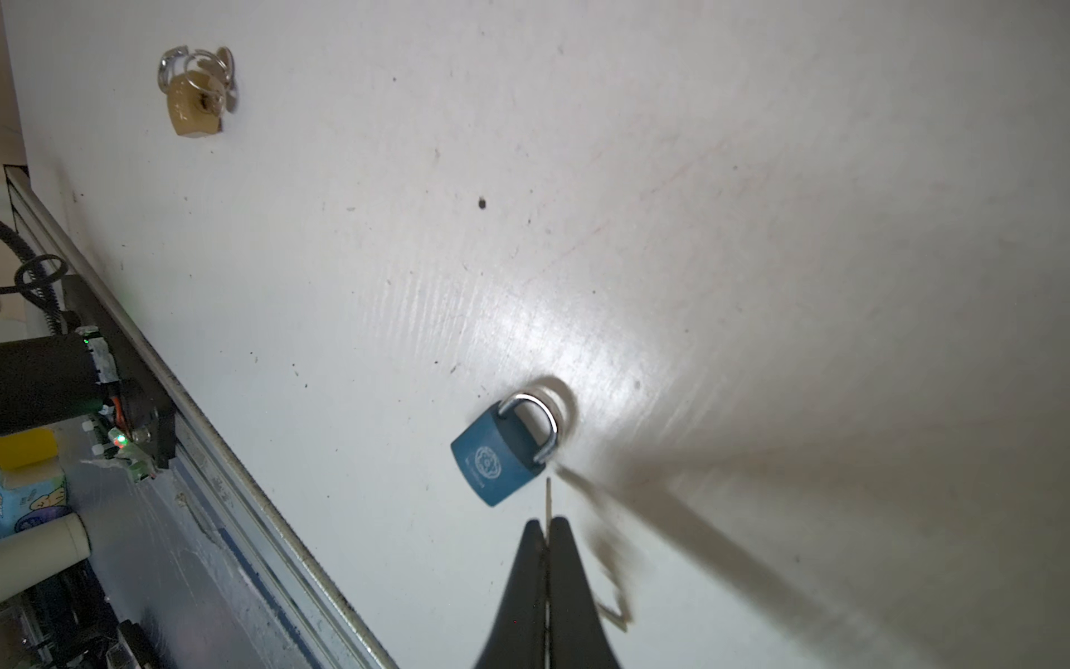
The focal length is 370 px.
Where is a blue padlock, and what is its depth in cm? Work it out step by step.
Location: (499, 454)
Endpoints: (484, 411), (532, 478)
Span in the image = √((532 - 484)² + (478 - 411)²) = 82 px
Physical span ≈ 2.4 cm
Depth = focal length · physical span / span in the image = 370 · 2.4 / 82 = 10.8 cm
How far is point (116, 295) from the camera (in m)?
0.311
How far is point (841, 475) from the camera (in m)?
0.081
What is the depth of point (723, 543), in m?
0.096
